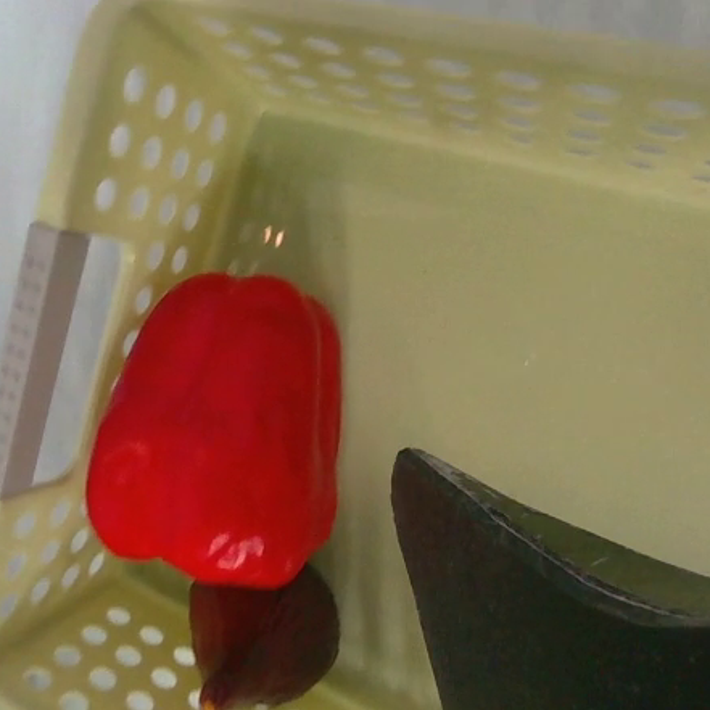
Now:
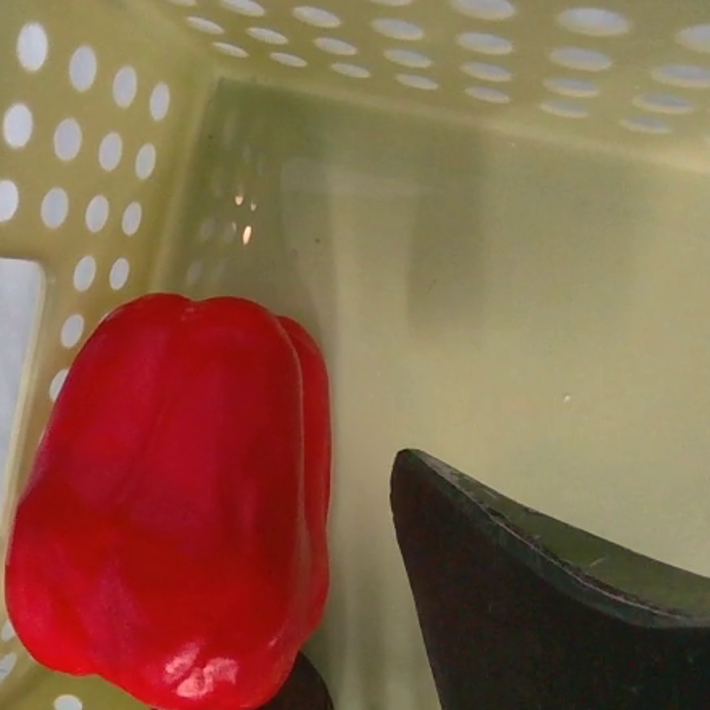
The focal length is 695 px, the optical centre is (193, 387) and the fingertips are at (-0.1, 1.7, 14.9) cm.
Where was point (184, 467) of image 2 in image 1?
[230, 396]
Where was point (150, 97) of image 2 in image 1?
[210, 124]
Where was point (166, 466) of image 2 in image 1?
[217, 395]
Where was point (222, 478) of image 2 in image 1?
[259, 405]
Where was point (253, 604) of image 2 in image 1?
[277, 501]
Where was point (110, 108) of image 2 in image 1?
[182, 131]
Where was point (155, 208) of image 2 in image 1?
[209, 210]
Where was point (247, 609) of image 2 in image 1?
[272, 505]
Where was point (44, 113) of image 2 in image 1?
[137, 132]
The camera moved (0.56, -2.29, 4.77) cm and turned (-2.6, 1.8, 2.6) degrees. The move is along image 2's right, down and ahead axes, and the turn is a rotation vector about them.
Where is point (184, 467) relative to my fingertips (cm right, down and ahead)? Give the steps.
In image 1: (230, 396)
Lens distortion: small
Without the rotation = (230, 396) rotated by (2.6, -1.8, -2.6) degrees = (208, 363)
Parallax in y = 363 - 467 = -104 px
Pixels from centre = 363 - 387 = -24 px
Depth = (focal length * move down - pixels from centre * move ahead) / parallax = (695 * (-2.29) - (-24) * 4.77) / (-104) = (-1591.55 - (-114.48)) / (-104) = -1477.07 / (-104) = 14.2 cm
Right of the camera = (x - centre x) * depth / focal length = (184 - 193) * 14.2 / 695 = -0.2 cm
Down from the camera = (y - centre y) * depth / focal length = (467 - 387) * 14.2 / 695 = 1.6 cm
From the fingertips = (right, down, depth) - fingertips = (-0.2, 1.6, 14.2) - (-0.1, 1.7, 14.9) = (-0.1, -0.1, -0.7) cm
Would closing now pinch that exact spot? yes
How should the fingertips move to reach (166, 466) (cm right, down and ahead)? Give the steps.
In image 1: (217, 395)
Lens distortion: small
Without the rotation = (217, 395) rotated by (2.6, -1.8, -2.6) degrees = (195, 363)
Parallax in y = 363 - 466 = -103 px
Pixels from centre = 363 - 387 = -24 px
Depth = (focal length * move down - pixels from centre * move ahead) / parallax = (695 * (-2.29) - (-24) * 4.77) / (-103) = (-1591.55 - (-114.48)) / (-103) = -1477.07 / (-103) = 14.3 cm
Right of the camera = (x - centre x) * depth / focal length = (166 - 193) * 14.3 / 695 = -0.6 cm
Down from the camera = (y - centre y) * depth / focal length = (466 - 387) * 14.3 / 695 = 1.6 cm
From the fingertips = (right, down, depth) - fingertips = (-0.6, 1.6, 14.3) - (-0.1, 1.7, 14.9) = (-0.5, -0.1, -0.6) cm
Would closing now pinch that exact spot? yes
